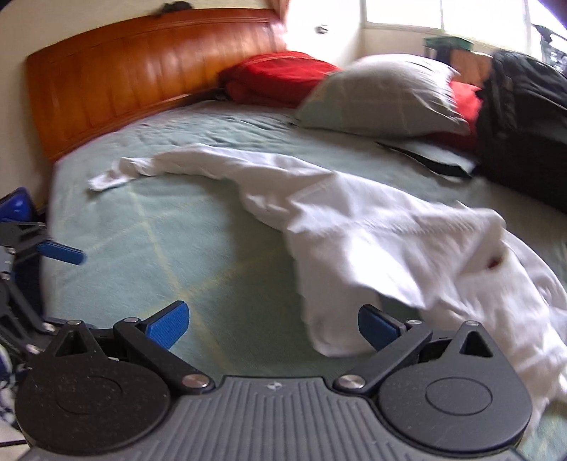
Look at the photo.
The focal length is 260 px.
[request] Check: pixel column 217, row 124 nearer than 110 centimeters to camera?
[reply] yes
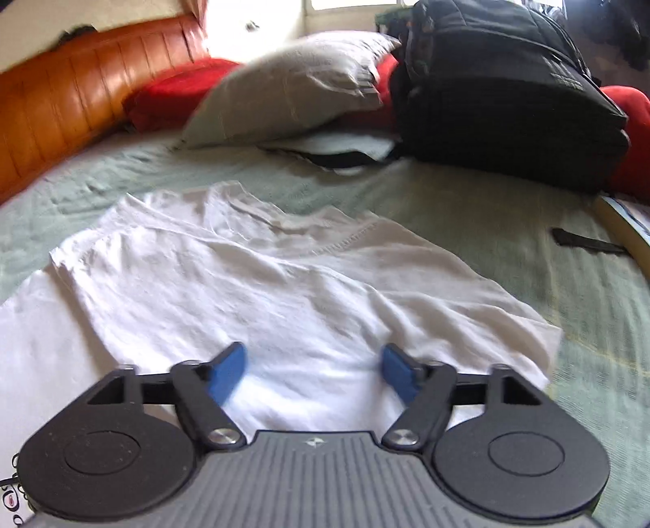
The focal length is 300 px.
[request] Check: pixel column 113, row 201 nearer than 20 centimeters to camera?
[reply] no
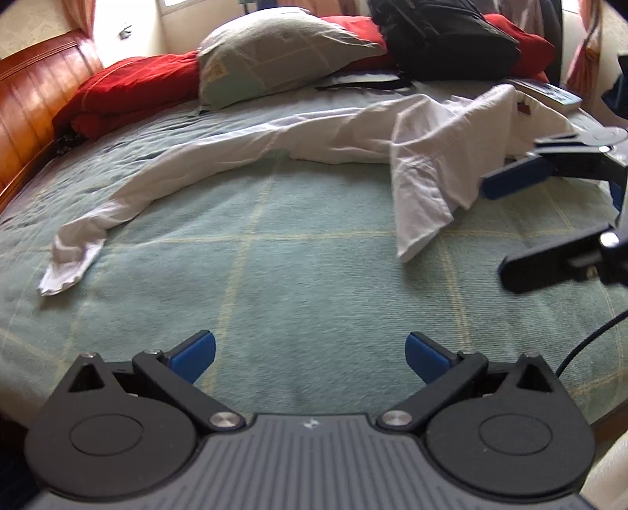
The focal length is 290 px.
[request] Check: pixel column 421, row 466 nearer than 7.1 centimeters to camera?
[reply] yes
